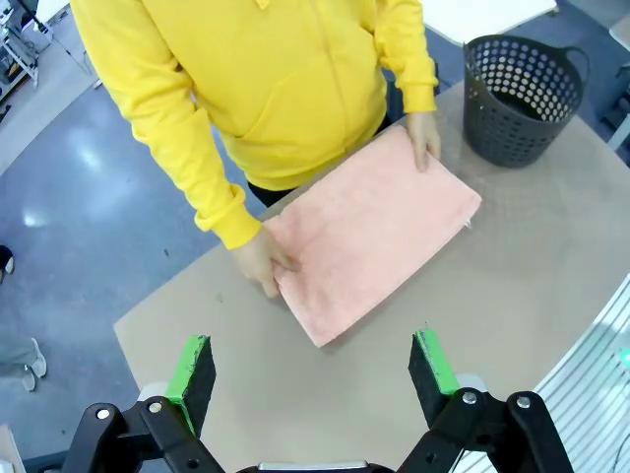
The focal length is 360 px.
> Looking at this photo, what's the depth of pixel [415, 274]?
Relative to the camera, pixel [415, 274] sits at a depth of 632 mm.
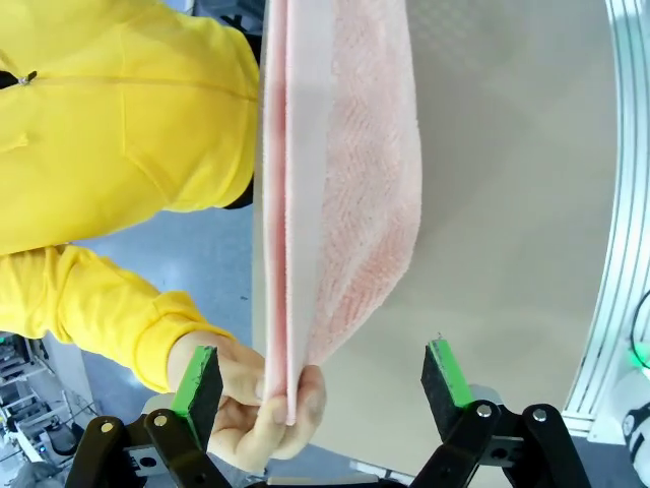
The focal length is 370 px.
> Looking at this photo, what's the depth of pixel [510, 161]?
Relative to the camera, pixel [510, 161] sits at a depth of 467 mm.
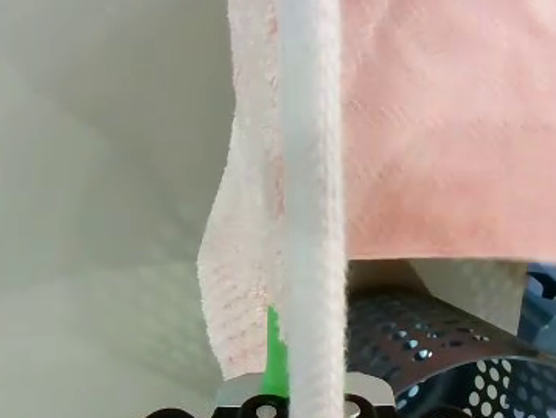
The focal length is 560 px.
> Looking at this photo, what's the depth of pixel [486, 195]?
Relative to the camera, pixel [486, 195] sits at a depth of 435 mm.
